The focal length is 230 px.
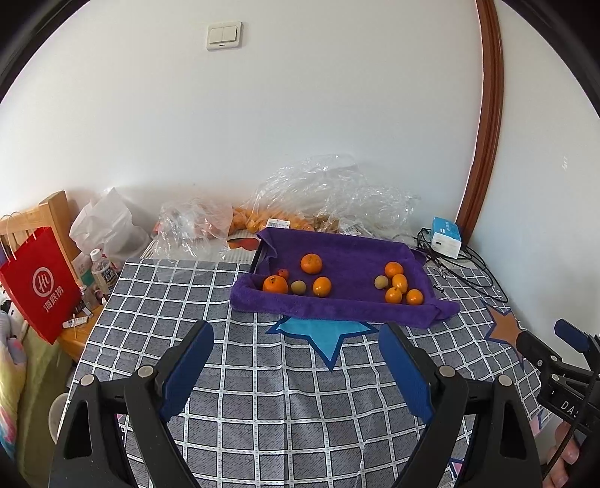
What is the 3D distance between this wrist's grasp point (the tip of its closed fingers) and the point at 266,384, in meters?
0.184

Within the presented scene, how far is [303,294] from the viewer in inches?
15.64

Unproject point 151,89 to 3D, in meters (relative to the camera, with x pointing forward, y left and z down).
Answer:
(0.398, 0.390, -0.460)

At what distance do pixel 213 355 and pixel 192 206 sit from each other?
33.8 centimetres

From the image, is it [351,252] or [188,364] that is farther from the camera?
[351,252]

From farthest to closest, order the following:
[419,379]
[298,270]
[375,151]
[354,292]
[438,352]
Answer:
1. [375,151]
2. [298,270]
3. [354,292]
4. [438,352]
5. [419,379]

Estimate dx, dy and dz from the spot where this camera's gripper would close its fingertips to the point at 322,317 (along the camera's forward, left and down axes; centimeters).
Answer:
(22.5, -4.2, 5.5)

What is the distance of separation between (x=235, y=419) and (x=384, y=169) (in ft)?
2.149

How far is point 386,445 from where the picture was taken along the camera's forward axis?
7.63 inches

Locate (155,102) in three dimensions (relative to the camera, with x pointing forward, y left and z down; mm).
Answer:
(423, 379, -425)

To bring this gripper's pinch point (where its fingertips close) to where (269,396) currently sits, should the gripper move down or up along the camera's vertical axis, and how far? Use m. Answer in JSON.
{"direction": "down", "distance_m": 0.133}

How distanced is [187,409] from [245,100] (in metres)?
0.627

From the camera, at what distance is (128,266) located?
389mm

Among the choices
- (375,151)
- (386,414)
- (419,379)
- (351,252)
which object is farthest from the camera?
(375,151)

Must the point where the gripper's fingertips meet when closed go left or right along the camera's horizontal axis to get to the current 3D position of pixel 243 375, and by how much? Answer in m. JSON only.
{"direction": "left", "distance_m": 0.069}

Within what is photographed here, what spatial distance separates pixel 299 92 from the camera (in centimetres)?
45.9

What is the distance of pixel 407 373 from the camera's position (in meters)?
0.077

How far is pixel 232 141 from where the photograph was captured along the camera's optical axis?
521mm

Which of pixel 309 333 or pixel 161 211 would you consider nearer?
pixel 309 333

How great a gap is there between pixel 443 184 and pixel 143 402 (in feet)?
2.659

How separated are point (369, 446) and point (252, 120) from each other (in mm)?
670

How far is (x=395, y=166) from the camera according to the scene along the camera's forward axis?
57.6cm

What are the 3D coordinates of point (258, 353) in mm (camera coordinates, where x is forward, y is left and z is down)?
(300, 52, 129)

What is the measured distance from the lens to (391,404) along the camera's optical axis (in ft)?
0.781

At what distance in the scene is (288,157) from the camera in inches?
21.88

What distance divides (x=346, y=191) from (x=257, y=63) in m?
0.412

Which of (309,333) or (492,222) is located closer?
(309,333)
